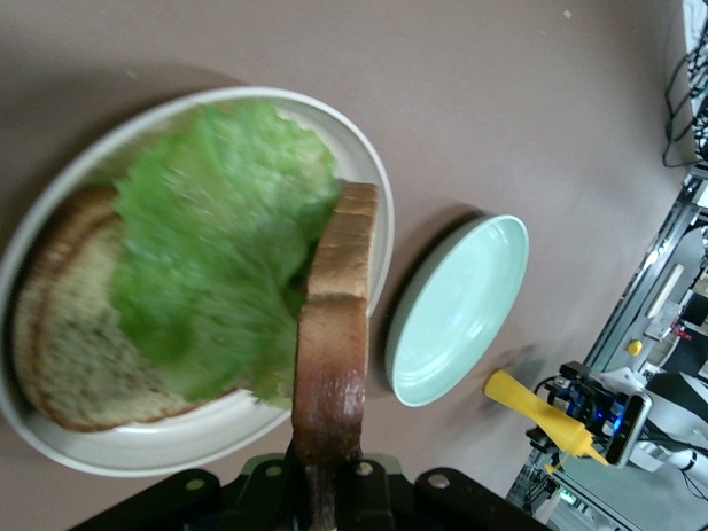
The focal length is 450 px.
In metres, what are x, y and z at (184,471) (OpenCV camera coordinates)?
(-0.044, 0.053, 0.114)

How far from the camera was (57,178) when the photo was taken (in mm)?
163

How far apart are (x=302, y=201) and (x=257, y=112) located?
0.032m

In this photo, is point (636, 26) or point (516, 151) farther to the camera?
point (636, 26)

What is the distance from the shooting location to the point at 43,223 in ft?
0.496

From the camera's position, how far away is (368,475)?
0.377 feet

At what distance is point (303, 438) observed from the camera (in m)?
0.105

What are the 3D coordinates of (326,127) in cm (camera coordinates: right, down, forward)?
(-1.3, -6.6, 21.5)

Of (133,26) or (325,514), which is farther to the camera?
(133,26)

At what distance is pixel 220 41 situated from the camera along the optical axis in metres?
0.182

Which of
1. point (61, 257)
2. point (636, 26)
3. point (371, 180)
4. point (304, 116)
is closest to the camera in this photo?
point (61, 257)

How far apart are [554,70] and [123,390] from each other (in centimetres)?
40.9

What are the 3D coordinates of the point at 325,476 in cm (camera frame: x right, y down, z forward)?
(-0.7, 5.3, 11.1)

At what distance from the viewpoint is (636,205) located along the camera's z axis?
857 millimetres

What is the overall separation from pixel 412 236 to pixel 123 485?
0.249 m

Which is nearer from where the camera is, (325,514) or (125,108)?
(325,514)

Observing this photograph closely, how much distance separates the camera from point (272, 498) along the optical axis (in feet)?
0.339

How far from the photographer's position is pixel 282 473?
11.6 cm

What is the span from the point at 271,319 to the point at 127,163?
3.17 inches

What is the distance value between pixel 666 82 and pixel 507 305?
439mm

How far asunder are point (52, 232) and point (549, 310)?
0.733 metres

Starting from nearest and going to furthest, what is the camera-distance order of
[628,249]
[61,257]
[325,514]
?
[325,514] < [61,257] < [628,249]

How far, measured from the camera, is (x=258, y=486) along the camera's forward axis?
11.0 cm
